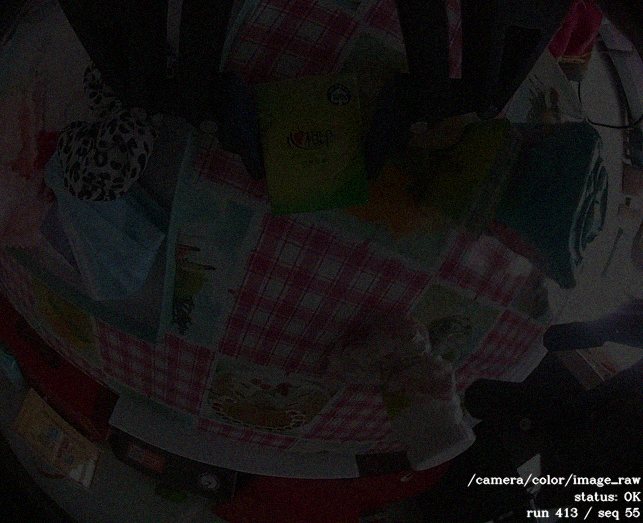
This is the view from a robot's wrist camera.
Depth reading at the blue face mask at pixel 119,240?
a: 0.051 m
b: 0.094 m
b
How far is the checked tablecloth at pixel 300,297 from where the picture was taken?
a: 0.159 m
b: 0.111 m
a
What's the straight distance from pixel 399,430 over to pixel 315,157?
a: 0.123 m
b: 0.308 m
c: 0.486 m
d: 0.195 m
d
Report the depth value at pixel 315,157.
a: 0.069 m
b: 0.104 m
b
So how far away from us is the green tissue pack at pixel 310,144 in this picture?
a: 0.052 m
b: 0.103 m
b
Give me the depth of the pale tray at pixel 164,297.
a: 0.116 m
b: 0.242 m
a
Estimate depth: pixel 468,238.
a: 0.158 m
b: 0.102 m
a
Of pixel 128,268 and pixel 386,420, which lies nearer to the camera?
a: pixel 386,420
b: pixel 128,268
b
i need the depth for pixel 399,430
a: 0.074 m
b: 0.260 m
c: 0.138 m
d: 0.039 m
c
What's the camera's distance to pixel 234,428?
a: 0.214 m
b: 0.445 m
a
